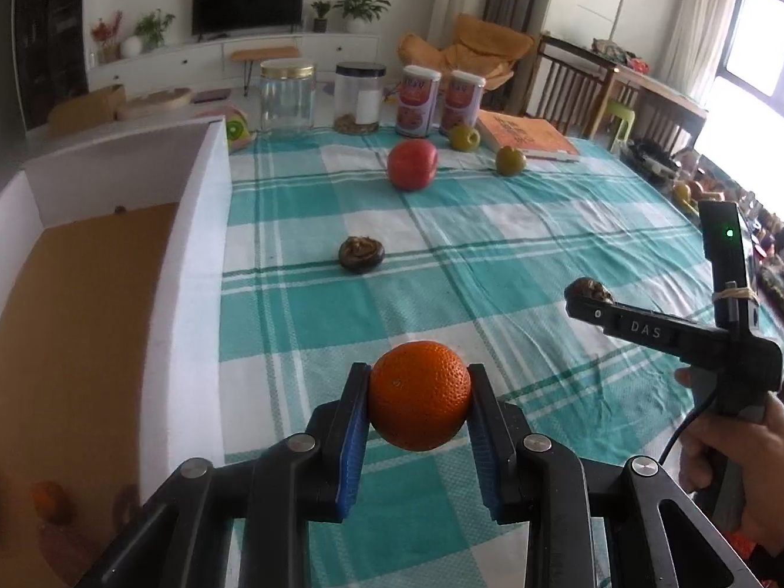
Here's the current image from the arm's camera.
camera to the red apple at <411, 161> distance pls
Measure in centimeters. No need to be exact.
about 43 centimeters
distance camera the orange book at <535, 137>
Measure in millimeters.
about 660 millimeters
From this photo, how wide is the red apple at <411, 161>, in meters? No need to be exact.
about 0.06 meters
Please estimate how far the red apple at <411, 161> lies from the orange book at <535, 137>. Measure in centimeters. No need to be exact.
about 37 centimeters
